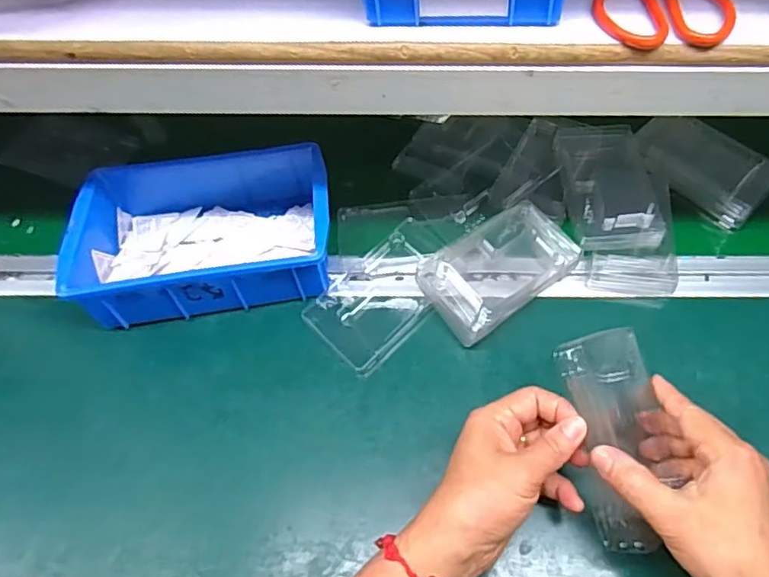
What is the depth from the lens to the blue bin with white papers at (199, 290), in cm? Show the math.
Edge pixels: (57, 256), (330, 222)
Actual span across the line of sight ≈ 24.1 cm
Span in the image = sqrt((330 - 57)^2 + (256 - 222)^2) = 275 px
Focal length ≈ 590 px
Depth = focal length * actual span / span in the image = 590 * 24.1 / 275 = 51.7 cm
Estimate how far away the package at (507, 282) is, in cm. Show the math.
Edge pixels: (437, 311), (555, 223)
Actual span across the line of sight ≈ 12.8 cm
Span in the image = sqrt((555 - 437)^2 + (311 - 223)^2) = 147 px
Depth = focal length * actual span / span in the image = 590 * 12.8 / 147 = 51.4 cm
